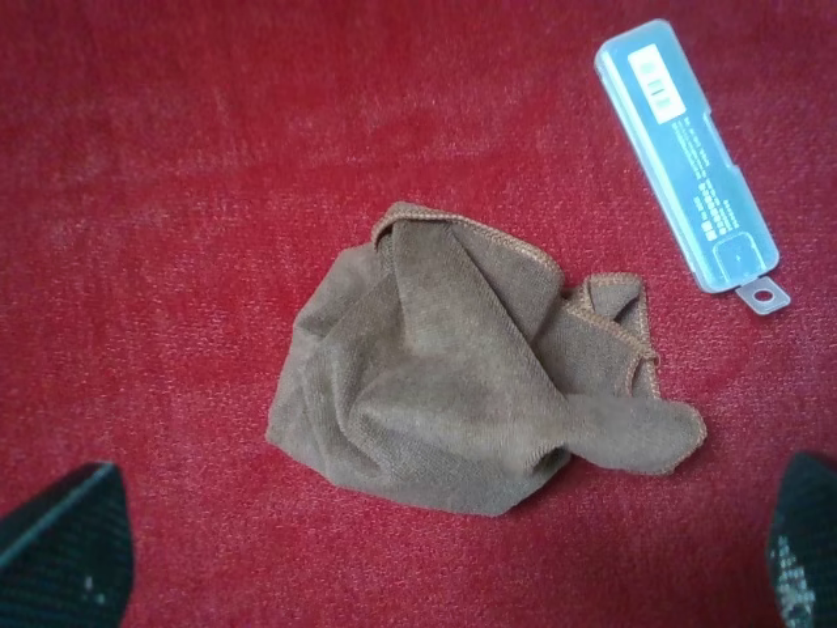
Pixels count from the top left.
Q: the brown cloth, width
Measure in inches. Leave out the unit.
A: 4
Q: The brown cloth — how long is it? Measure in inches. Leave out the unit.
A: 7
